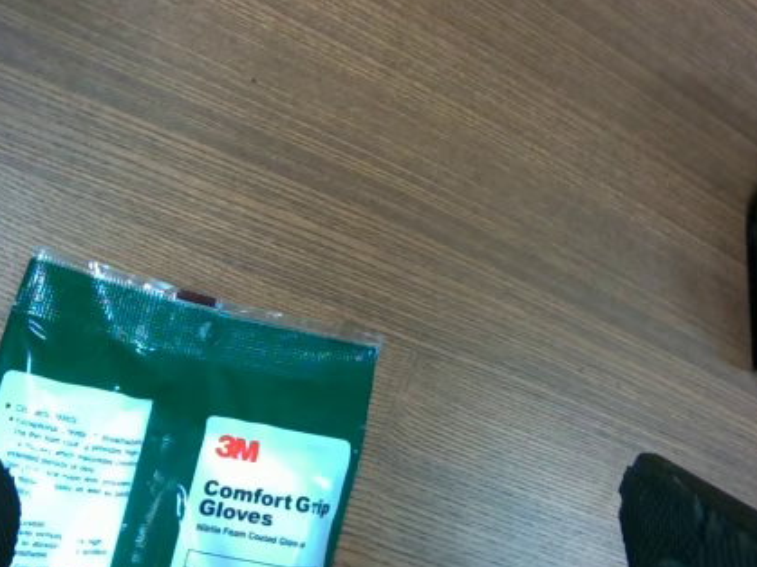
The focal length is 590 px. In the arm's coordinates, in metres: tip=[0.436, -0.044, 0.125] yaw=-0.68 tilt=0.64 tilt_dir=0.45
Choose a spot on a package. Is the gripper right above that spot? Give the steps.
Package: at (170, 419)
Where the gripper would land: (215, 412)
Offset right in the image ≈ -0.016 m
Offset up in the image ≈ -0.003 m
Image right, in the arm's axes = (cos(yaw), sin(yaw)) = (cos(-0.68), sin(-0.68)) = (0.778, -0.629)
Image up, in the arm's axes = (-sin(yaw), cos(yaw)) = (0.629, 0.778)
Move = offset right · image right + offset up · image up = -0.016 · (0.778, -0.629) + (-0.003) · (0.629, 0.778) = (-0.014, 0.008) m
Target = tip + move = (0.436, -0.044) + (-0.014, 0.008) = (0.422, -0.036) m
Distance to move = √((-0.014)² + 0.008²) = 0.016 m
Lined up (within 0.02 m)? 0.016 < 0.02, so yes
